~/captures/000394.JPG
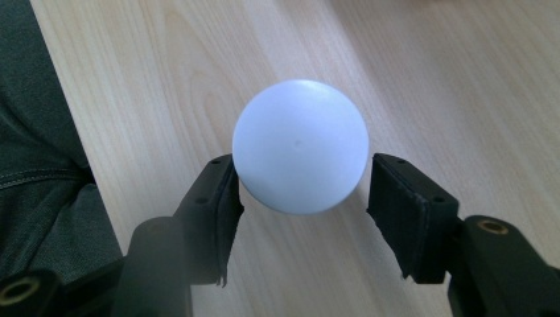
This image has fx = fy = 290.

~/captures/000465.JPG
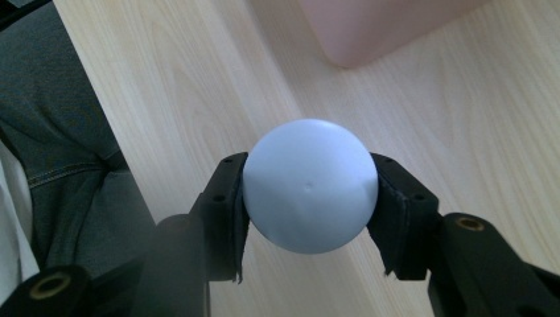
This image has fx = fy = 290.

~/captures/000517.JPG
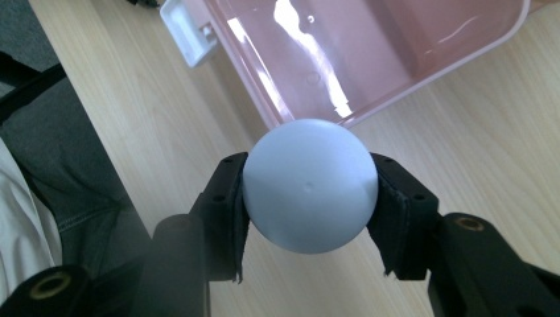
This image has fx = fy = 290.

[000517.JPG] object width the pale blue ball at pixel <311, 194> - 4.0 centimetres
